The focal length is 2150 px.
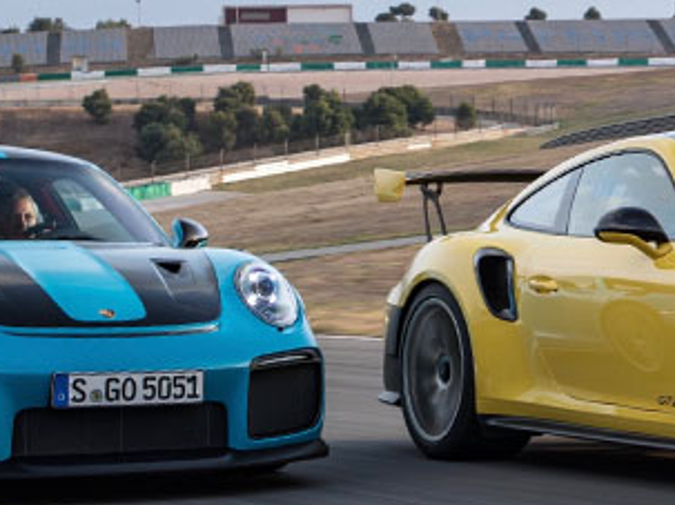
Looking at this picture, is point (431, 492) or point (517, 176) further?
point (517, 176)

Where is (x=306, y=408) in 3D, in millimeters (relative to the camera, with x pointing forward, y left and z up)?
(7560, 108, -546)

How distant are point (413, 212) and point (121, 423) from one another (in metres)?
31.6

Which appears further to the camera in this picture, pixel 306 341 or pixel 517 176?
pixel 517 176

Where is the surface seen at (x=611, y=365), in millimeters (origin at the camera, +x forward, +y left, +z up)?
(7494, -960, -399)

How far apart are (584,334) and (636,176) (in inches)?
24.4

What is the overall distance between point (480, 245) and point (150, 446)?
78.0 inches

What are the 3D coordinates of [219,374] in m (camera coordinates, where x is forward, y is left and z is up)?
(7.17, 0.39, -0.41)

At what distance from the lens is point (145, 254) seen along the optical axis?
7.95 metres

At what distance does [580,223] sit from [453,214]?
27358 mm

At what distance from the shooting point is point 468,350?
8.48m

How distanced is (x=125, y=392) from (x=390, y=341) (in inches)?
92.4

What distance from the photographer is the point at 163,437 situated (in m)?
7.12

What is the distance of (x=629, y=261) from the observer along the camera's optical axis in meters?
7.46

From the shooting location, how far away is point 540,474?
7.90 meters

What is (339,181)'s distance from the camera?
194ft

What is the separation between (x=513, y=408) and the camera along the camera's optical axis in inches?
321

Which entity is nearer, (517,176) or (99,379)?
(99,379)

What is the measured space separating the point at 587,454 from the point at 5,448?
266 cm

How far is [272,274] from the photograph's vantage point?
7.74 m

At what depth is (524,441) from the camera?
8629 millimetres
